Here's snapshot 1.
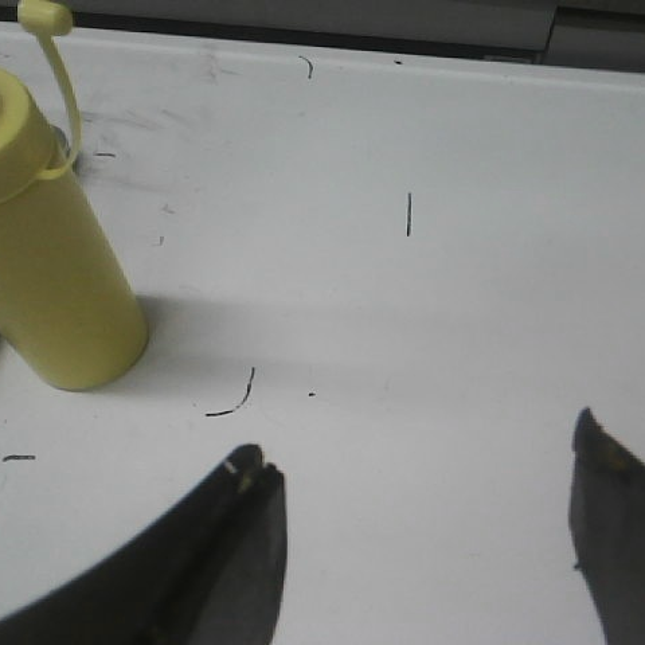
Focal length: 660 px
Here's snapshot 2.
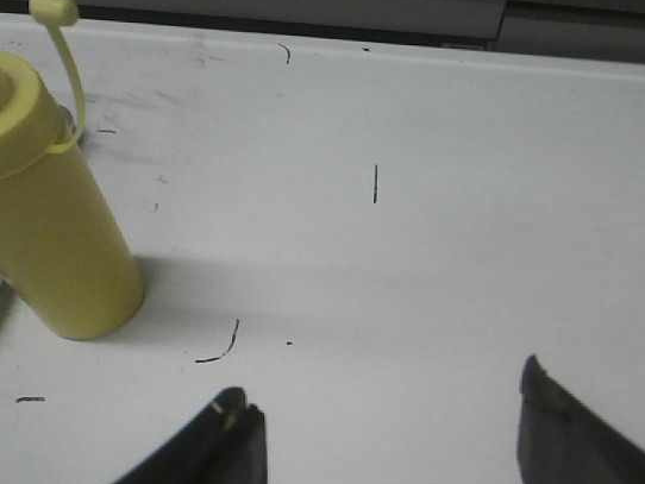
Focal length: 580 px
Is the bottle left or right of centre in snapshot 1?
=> left
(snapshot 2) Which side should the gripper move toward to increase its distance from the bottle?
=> right
